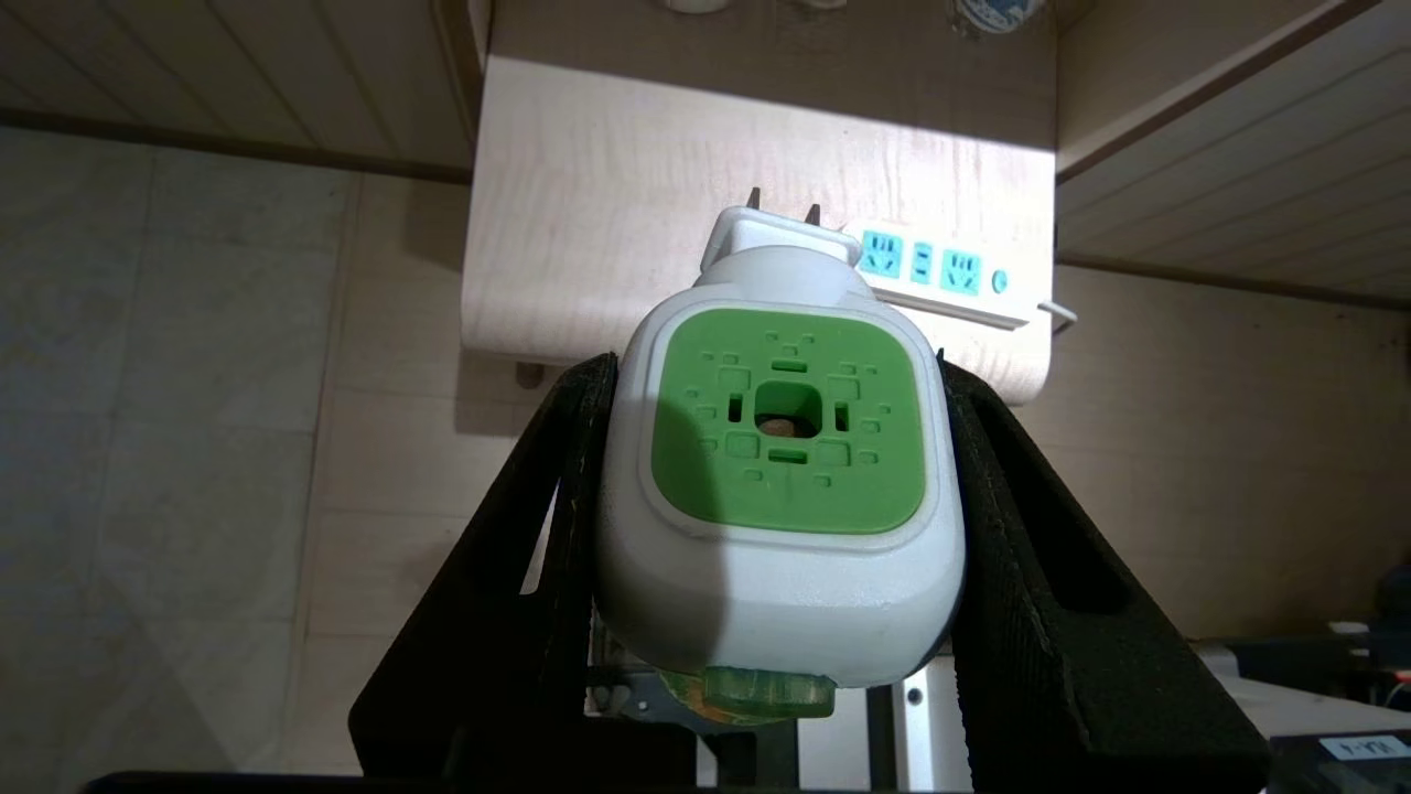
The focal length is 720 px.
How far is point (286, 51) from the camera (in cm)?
90.4
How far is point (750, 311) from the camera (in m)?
0.110
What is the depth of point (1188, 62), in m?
0.477
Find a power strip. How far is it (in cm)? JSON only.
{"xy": [938, 274], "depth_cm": 54.3}
